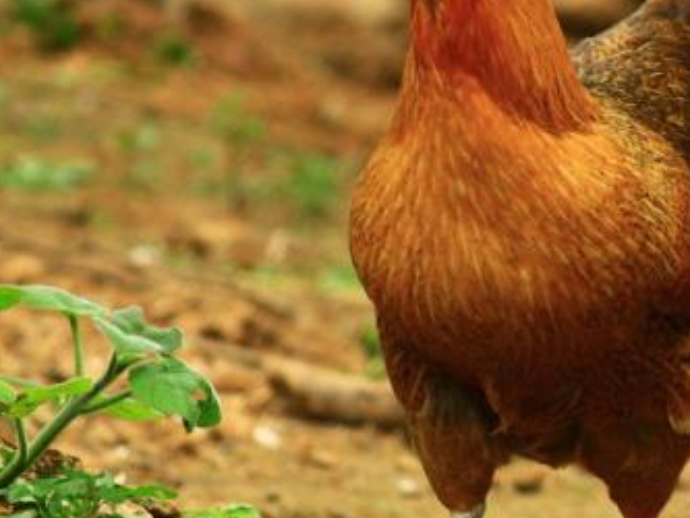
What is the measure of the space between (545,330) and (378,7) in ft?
25.9

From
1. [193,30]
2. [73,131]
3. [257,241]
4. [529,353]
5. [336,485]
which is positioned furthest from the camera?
[193,30]

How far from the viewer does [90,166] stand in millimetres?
7618

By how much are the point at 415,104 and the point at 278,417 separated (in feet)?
6.95

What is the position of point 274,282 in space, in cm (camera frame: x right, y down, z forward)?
(-24, 8, 645)

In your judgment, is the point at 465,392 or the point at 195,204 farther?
the point at 195,204

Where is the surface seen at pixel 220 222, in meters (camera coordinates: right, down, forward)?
(-0.47, -0.14, 7.15)

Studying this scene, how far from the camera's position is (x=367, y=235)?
3280mm

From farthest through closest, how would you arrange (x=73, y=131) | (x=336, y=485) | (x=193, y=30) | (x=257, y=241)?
(x=193, y=30) → (x=73, y=131) → (x=257, y=241) → (x=336, y=485)

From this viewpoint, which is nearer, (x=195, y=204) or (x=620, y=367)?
(x=620, y=367)

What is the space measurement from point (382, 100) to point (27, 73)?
1.94 metres

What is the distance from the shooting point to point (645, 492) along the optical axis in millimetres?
3496

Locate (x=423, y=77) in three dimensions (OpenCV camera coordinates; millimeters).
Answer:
(138, -318, 3248)

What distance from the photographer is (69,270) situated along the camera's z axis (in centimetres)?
578

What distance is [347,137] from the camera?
9.15 metres

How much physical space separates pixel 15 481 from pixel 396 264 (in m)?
0.72

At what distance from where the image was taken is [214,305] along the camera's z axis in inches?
227

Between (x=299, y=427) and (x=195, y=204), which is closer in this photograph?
(x=299, y=427)

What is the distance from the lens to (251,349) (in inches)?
219

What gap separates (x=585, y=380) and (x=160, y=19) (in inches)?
291

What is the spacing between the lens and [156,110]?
29.1 ft

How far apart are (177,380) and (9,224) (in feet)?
12.4

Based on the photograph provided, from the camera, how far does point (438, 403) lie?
3.37m
